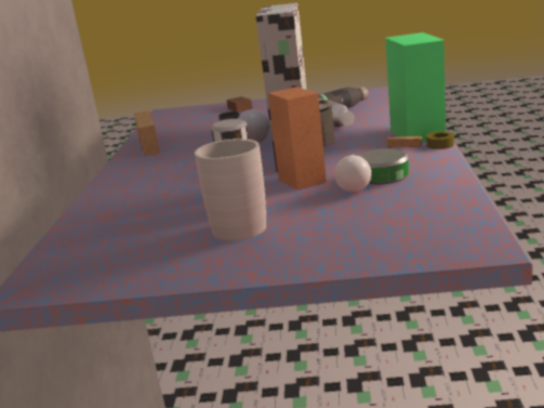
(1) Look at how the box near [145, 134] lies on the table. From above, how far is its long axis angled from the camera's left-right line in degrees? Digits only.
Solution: 76
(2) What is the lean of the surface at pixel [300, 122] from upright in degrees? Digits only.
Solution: 0
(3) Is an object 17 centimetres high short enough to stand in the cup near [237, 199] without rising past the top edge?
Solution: nope
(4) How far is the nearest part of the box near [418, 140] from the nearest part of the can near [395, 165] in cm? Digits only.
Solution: 11
